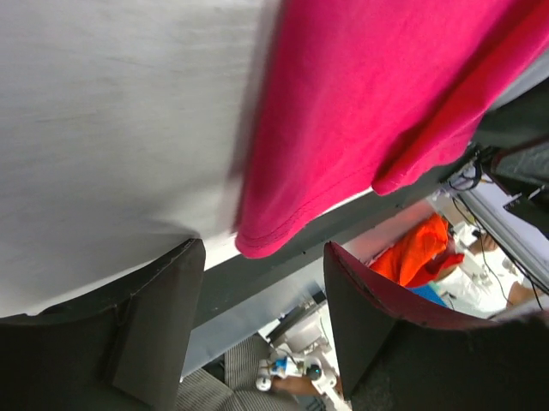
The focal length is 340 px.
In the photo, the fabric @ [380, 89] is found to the right of the gripper.
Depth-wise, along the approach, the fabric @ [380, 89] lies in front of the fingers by 3 centimetres.
